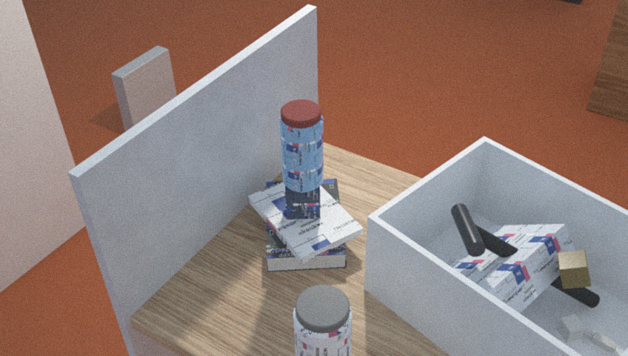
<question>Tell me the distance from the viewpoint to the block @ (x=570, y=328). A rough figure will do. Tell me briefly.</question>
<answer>Somewhere near 101 centimeters.</answer>
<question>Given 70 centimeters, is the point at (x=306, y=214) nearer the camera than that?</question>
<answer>no</answer>
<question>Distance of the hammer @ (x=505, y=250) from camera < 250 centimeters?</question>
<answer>yes</answer>
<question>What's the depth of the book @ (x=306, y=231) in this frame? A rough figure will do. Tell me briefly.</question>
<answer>The depth is 115 centimeters.</answer>
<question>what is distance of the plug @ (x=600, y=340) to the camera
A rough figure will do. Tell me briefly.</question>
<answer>Somewhere near 100 centimeters.</answer>
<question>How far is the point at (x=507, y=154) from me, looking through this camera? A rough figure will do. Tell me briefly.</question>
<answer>Its depth is about 112 centimeters.</answer>
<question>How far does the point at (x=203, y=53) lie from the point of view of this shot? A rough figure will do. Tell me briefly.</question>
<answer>The camera is 340 centimeters from the point at (x=203, y=53).</answer>
